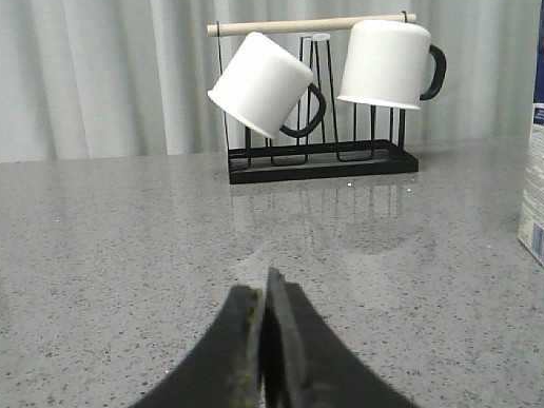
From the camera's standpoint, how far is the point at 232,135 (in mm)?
768

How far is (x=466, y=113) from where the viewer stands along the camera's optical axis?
2.589ft

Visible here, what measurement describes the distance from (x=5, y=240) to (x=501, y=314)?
0.417 metres

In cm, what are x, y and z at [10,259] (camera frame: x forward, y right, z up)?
(43.3, -22.0, -4.7)

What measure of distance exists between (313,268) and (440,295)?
9.3cm

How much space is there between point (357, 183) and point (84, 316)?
35.0 centimetres

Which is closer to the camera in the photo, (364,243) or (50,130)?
(364,243)

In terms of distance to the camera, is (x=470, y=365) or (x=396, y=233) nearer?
(x=470, y=365)

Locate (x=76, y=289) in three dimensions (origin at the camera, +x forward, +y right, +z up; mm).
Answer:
(376, -142, -62)

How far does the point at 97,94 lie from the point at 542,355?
0.666m

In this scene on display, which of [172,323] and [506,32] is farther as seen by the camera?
[506,32]

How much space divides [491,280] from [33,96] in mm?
671

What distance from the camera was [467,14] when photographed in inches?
29.20

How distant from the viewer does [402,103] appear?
56.4cm

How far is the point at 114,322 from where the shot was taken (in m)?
0.331

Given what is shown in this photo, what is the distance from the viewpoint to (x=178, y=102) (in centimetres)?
76.4

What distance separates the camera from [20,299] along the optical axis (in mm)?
366

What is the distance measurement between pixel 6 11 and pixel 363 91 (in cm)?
51.0

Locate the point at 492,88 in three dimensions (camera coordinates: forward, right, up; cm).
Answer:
(77.3, 32.6, 17.1)

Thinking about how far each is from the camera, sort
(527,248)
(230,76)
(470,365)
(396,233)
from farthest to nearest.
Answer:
(230,76) > (396,233) > (527,248) > (470,365)

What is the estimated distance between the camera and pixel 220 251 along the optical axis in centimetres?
43.0

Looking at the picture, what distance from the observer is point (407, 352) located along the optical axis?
28.7 centimetres

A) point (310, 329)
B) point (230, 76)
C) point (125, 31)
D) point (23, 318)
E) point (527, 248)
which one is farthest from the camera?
point (125, 31)
